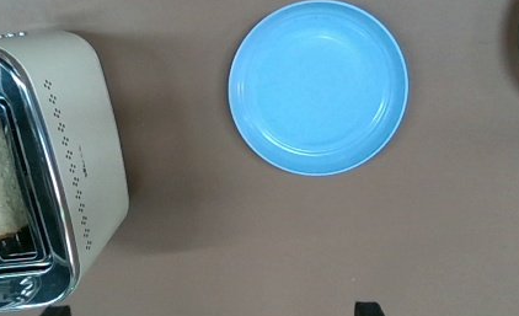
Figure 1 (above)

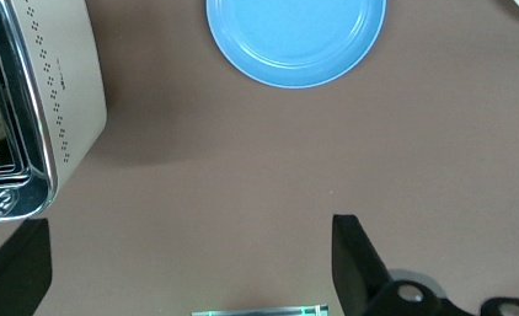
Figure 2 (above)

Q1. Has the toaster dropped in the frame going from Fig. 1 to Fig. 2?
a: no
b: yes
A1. a

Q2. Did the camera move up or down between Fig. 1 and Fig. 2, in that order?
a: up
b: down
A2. b

